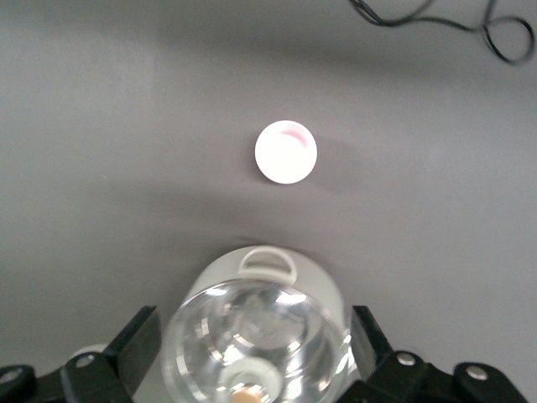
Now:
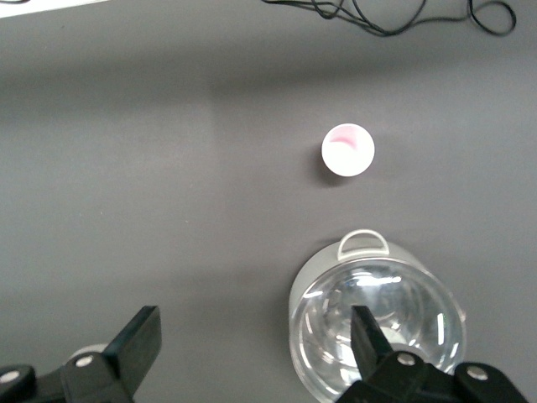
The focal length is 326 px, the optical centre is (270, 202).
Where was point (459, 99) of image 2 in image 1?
[438, 125]
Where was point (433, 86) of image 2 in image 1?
[414, 102]
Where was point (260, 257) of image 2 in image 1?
[174, 236]
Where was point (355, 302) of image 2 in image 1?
[259, 311]
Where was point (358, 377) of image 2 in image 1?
[231, 391]
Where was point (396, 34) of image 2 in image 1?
[391, 25]
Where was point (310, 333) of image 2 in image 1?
[198, 333]
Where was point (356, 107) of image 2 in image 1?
[320, 101]
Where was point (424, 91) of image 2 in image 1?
[402, 104]
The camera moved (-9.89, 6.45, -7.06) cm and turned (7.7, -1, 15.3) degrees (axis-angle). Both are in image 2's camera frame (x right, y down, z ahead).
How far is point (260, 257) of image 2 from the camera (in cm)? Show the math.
In image 1: (174, 236)
Lens distortion: small
Corrected for the turn = (174, 236) rotated by (-7.7, 1, -15.3) degrees = (196, 305)
Shift in x = 196 − 260 = -64 px
Pixels from centre = 196 − 270 = -74 px
Depth = (focal length × move right − pixels from centre × move ahead) / shift = (326 × (-9.89) − (-74) × (-7.06)) / (-64) = (-3224.14 − 522.44) / (-64) = -3746.58 / (-64) = 58.5 cm
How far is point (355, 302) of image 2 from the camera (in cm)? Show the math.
In image 1: (259, 311)
Lens distortion: small
Corrected for the turn = (259, 311) rotated by (-7.7, 1, -15.3) degrees = (301, 360)
Shift in y = 360 − 302 = 58 px
Pixels from centre = 360 − 202 = 158 px
Depth = (focal length × move down − pixels from centre × move ahead) / shift = (326 × 6.45 − 158 × (-7.06)) / 58 = (2102.7 − (-1115.48)) / 58 = 3218.18 / 58 = 55.5 cm
